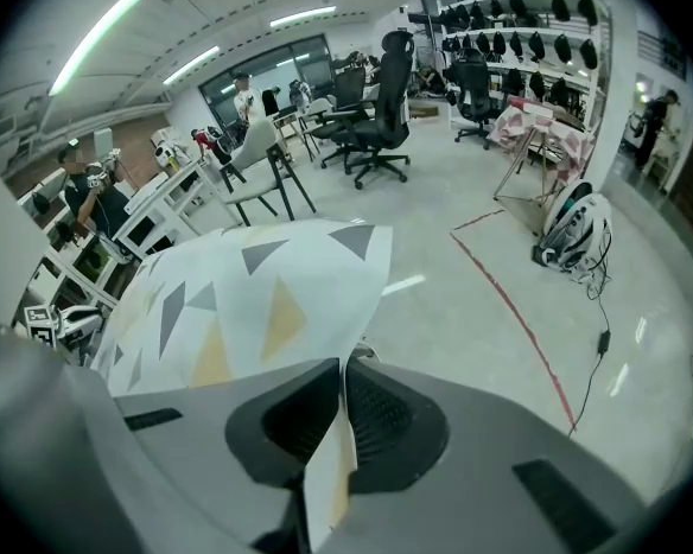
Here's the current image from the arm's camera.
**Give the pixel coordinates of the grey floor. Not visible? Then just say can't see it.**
column 470, row 323

